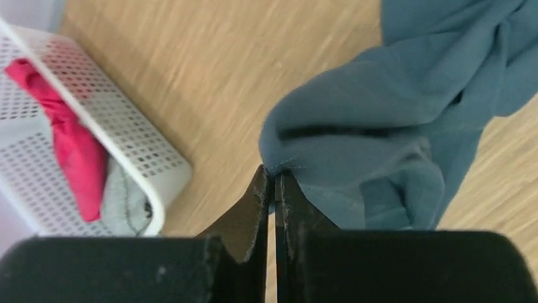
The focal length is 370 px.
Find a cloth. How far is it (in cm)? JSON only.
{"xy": [80, 155], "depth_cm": 40.5}
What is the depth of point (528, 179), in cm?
32.0
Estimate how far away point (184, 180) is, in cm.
46.7
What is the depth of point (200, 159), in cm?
48.7
